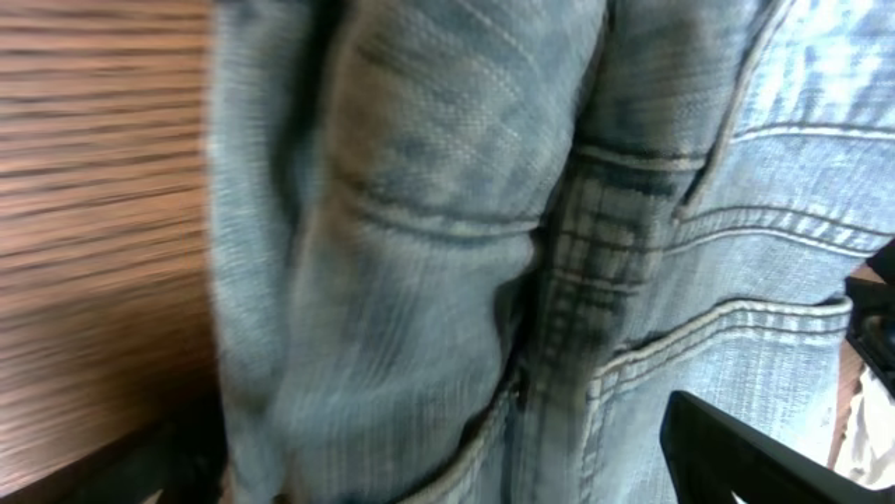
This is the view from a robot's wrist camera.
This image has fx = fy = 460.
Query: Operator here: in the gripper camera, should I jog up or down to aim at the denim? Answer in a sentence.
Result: That's a move up.
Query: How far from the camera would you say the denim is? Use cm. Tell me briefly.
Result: Depth: 10.4 cm.
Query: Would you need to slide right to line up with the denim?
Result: yes
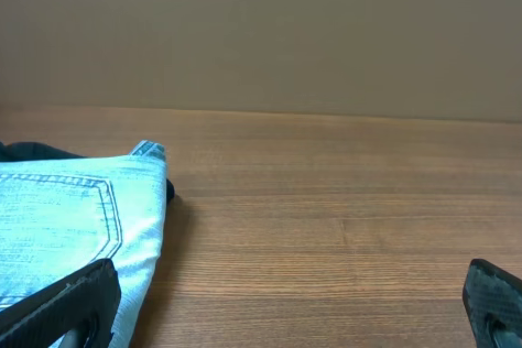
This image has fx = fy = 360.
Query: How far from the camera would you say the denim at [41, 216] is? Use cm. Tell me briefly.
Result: Depth: 27.5 cm.
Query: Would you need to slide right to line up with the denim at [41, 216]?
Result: no
